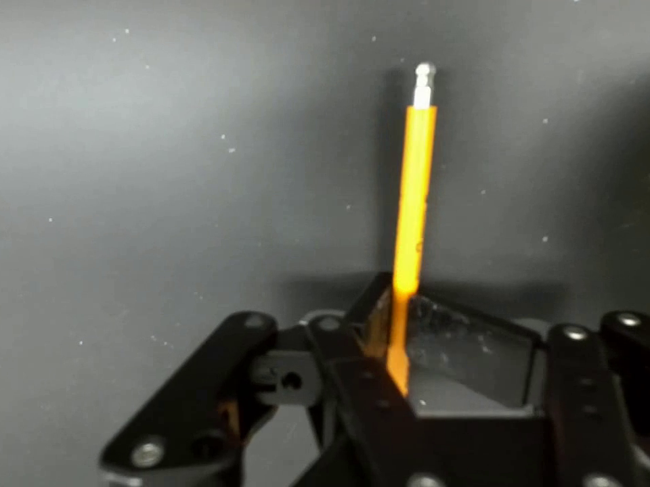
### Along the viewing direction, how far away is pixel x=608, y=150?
6 inches

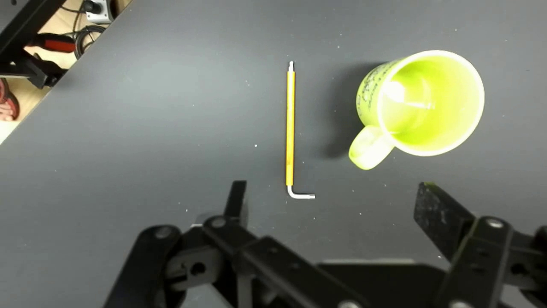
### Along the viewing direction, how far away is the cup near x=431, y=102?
13 inches

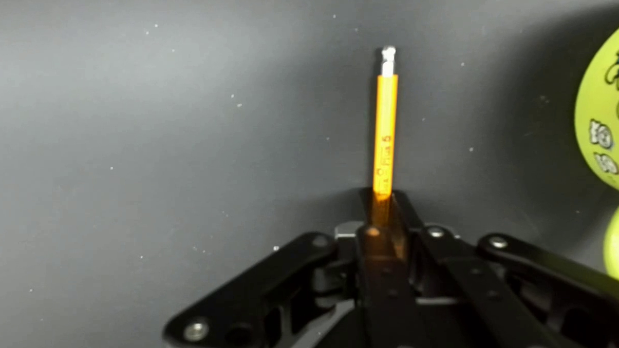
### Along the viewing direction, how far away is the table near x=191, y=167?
7 inches

